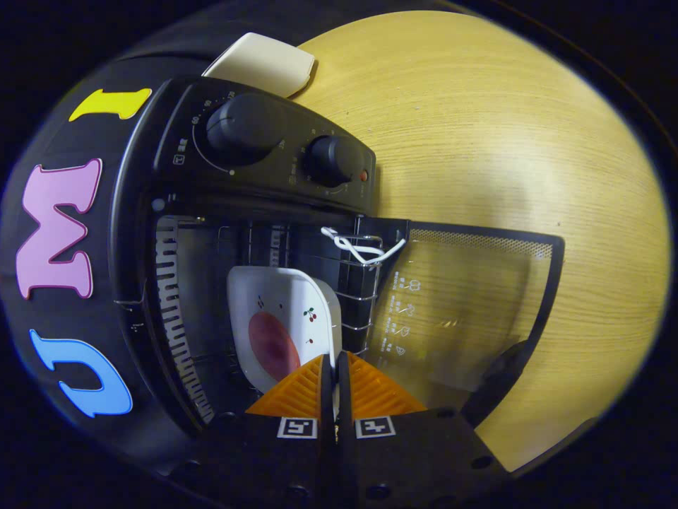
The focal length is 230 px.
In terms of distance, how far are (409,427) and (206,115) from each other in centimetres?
16.1

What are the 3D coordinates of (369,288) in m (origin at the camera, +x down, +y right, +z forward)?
(0.029, 0.023, 0.173)

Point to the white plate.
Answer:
(282, 310)

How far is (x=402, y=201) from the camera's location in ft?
0.630

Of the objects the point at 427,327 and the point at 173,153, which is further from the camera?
the point at 427,327

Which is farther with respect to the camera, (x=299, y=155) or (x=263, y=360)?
(x=263, y=360)

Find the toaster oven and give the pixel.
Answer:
[247, 232]

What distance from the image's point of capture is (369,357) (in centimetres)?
21.0

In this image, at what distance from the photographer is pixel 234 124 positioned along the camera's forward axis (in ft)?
0.242

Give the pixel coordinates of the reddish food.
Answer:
[272, 347]

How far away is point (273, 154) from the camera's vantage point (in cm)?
10.4

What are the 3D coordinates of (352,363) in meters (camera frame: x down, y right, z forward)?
(0.075, 0.008, 0.126)

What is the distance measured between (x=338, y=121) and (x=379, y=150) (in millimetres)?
80

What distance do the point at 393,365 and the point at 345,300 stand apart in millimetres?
97

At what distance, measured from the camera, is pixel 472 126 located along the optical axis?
0.474 feet

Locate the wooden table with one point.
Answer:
(515, 142)

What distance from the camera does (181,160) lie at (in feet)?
0.231

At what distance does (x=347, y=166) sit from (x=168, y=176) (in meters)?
0.099

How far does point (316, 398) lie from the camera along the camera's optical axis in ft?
0.284

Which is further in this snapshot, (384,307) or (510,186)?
(384,307)

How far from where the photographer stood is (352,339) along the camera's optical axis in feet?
0.585
